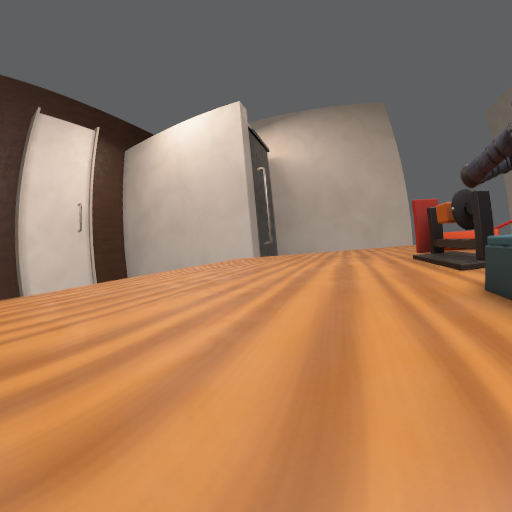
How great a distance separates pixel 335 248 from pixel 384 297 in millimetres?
2503

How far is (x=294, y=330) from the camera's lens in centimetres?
13.5

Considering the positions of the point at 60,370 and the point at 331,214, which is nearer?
the point at 60,370

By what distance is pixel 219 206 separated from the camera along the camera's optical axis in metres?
1.87

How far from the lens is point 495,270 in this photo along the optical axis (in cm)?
10.8

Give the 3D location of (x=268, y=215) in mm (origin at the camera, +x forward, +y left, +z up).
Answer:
(1994, -112, 363)

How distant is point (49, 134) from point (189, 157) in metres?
1.44

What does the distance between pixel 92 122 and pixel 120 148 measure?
524 millimetres

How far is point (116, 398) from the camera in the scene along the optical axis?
6.4cm

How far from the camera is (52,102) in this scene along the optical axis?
1.21m

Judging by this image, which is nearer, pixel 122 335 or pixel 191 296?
pixel 122 335

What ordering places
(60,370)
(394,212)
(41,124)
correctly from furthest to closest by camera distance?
(394,212)
(41,124)
(60,370)

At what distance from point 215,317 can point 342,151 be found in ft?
9.26

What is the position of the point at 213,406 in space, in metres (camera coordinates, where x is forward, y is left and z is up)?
(0.066, 0.015, -0.053)

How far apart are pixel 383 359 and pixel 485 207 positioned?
31.7 centimetres

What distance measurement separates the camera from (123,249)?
231.5cm

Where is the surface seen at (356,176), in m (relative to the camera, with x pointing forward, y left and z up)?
(2.386, -1.197, 0.947)

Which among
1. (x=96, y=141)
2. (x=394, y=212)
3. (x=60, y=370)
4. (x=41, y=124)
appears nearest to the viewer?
(x=60, y=370)

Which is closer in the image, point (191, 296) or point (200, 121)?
point (191, 296)

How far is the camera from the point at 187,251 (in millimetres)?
2009

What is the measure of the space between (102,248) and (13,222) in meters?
1.05

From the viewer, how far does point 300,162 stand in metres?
2.60

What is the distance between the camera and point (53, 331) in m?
0.13
